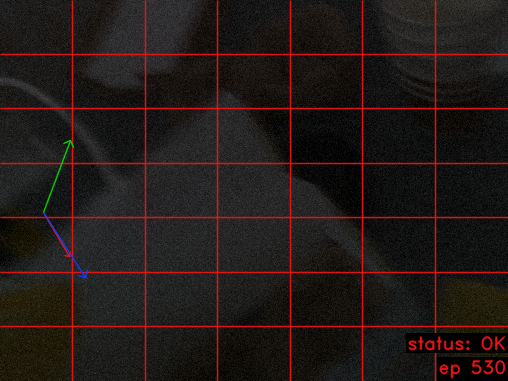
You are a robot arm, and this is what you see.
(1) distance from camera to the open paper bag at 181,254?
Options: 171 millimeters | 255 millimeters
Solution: 255 millimeters
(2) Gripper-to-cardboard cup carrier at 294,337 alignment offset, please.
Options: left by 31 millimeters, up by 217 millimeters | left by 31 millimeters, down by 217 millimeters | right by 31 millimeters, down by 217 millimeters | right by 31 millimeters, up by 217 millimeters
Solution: right by 31 millimeters, down by 217 millimeters
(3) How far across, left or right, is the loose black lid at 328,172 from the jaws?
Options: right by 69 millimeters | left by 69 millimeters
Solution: right by 69 millimeters
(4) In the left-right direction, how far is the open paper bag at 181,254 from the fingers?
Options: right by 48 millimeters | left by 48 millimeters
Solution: left by 48 millimeters
